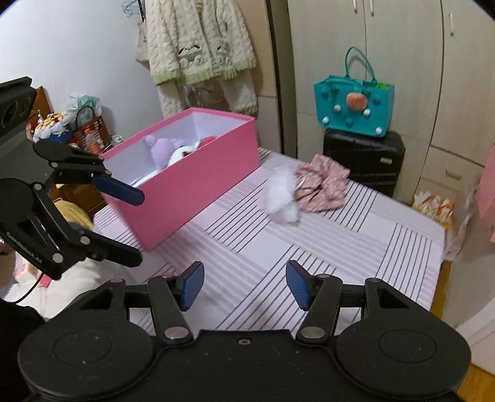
> Out of the cloth and the knitted garment, which one is the farther away?
The knitted garment
> Let me know the depth of the toy.
32.8 centimetres
> Can you estimate how long the toy is?
8.7 centimetres
